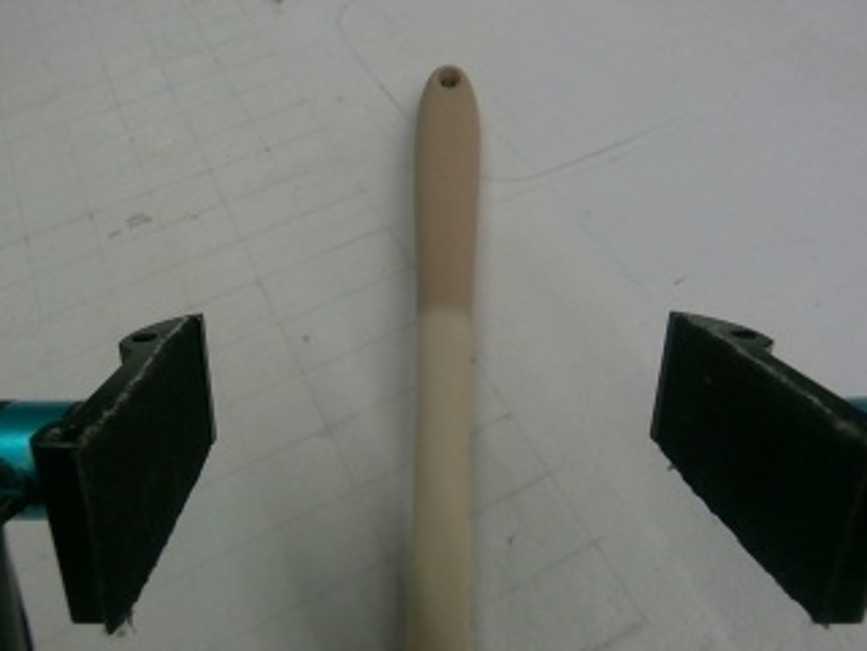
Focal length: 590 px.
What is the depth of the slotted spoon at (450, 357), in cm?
17.6
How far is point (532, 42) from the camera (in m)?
0.255
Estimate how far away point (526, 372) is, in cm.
17.1
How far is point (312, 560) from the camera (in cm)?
14.7
